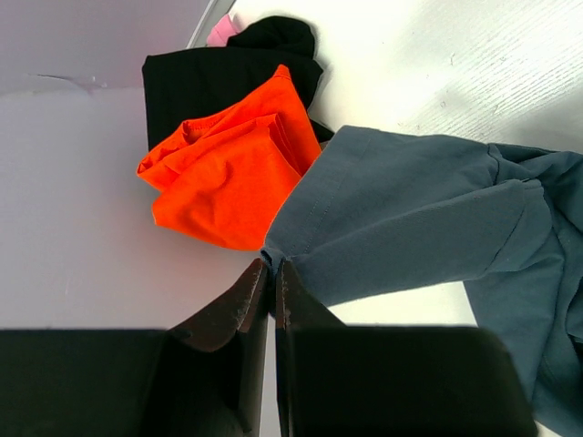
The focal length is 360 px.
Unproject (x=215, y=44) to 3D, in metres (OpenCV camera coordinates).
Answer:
(-0.087, -0.216, 0.425)

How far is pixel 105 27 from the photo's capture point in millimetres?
405

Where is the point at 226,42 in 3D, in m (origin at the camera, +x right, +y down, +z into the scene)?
(-0.073, -0.215, 0.417)

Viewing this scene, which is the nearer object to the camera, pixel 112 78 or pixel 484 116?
pixel 484 116

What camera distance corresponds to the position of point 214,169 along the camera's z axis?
0.37 metres

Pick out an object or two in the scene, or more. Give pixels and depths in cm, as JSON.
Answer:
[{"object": "orange t-shirt", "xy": [227, 174], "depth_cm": 37.4}, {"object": "black t-shirt", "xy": [200, 76], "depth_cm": 39.0}]

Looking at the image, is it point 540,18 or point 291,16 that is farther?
point 291,16

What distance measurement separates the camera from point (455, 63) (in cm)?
30.4

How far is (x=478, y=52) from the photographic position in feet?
0.95

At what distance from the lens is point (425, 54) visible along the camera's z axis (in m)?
0.32

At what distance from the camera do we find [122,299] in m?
0.43

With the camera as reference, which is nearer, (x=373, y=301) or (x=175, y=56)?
(x=175, y=56)

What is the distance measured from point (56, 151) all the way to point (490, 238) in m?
0.48

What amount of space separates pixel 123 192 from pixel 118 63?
17.4 cm

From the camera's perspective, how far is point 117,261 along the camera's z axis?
0.44m

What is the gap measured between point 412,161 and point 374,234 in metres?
0.06

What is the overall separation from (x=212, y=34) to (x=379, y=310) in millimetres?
399

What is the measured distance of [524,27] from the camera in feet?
0.87
